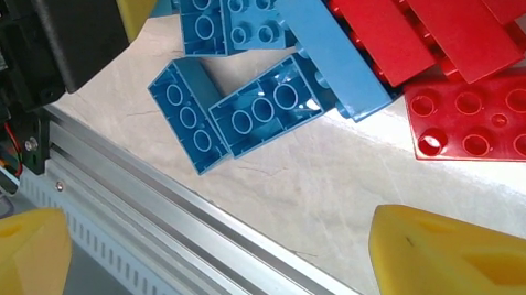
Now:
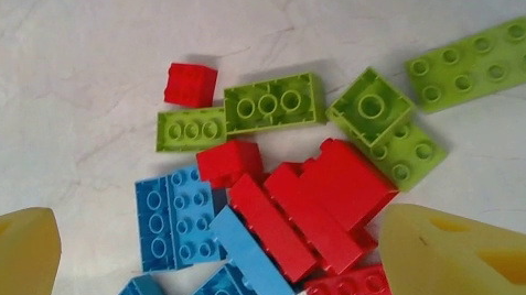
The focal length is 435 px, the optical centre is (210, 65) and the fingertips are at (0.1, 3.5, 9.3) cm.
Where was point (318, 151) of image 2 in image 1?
out of view
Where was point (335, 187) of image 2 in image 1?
out of view
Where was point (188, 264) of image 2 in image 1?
[242, 50]
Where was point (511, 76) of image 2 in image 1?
out of view
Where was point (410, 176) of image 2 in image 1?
out of view
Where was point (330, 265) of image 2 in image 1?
[456, 70]
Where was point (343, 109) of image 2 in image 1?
out of view
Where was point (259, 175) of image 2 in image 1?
out of view
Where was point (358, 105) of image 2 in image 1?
out of view
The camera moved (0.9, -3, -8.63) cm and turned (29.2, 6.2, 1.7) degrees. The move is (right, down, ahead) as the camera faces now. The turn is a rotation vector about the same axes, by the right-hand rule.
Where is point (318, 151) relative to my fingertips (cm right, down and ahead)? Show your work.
Match in image 1: out of view, so can't triangulate
Depth by eye ≈ 27.4 cm
Right of the camera = (x − centre x) × depth / focal length = (318 − 210) × 27.4 / 435 = 6.8 cm
Down from the camera = (y − centre y) × depth / focal length = (151 − 65) × 27.4 / 435 = 5.4 cm
Offset = (right, down, depth) − fingertips = (6.8, 5.4, 27.4) − (0.1, 3.5, 9.3) = (6.7, 1.9, 18.1) cm
Would the fingertips close on that exact spot? no
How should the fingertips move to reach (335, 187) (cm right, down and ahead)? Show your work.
Match in image 1: out of view, so can't triangulate
Depth by eye ≈ 23.3 cm
Right of the camera = (x − centre x) × depth / focal length = (335 − 210) × 23.3 / 435 = 6.7 cm
Down from the camera = (y − centre y) × depth / focal length = (187 − 65) × 23.3 / 435 = 6.5 cm
Offset = (right, down, depth) − fingertips = (6.7, 6.5, 23.3) − (0.1, 3.5, 9.3) = (6.6, 3.0, 14.0) cm
Would the fingertips close on that exact spot? no
